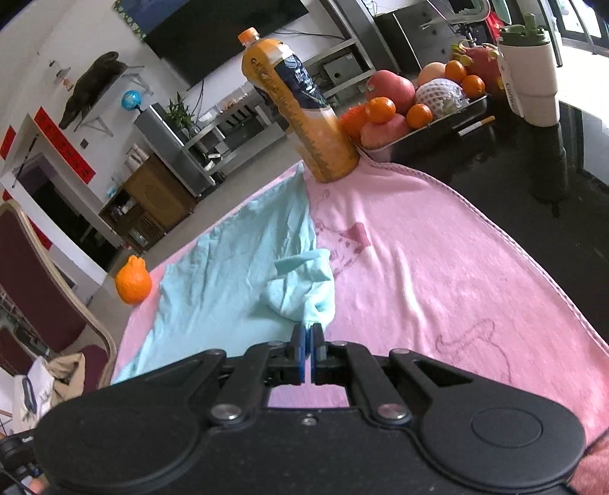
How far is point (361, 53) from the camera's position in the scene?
67.55 inches

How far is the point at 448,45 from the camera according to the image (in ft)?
4.939

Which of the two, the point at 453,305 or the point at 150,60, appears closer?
the point at 453,305

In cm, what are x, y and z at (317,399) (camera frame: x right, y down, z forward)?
(0.6, 11.7, 22.3)

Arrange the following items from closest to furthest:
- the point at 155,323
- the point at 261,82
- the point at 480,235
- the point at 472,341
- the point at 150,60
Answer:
the point at 472,341, the point at 480,235, the point at 261,82, the point at 155,323, the point at 150,60

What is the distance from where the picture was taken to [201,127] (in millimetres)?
2036

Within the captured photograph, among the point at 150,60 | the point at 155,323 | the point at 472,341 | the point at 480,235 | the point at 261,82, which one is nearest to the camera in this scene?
the point at 472,341

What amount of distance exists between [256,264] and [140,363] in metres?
0.270

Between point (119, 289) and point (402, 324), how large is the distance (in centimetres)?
61.3

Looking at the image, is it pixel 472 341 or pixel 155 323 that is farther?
pixel 155 323

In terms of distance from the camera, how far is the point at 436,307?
0.221 meters

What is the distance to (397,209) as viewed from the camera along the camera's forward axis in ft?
1.076

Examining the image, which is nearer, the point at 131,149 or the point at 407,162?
the point at 407,162

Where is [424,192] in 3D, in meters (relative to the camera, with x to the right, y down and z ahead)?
(0.140, -0.086, 0.322)

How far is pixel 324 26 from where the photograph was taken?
1.706 meters

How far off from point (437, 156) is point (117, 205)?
262.1 centimetres

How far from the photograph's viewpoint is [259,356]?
3.42 inches

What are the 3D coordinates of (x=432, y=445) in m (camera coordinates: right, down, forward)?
(0.024, 0.035, 0.043)

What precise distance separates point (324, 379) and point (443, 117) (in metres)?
0.403

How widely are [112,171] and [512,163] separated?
9.626 ft

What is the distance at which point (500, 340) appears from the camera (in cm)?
17.1

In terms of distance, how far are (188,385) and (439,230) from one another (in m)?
0.273

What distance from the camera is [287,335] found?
0.286 m
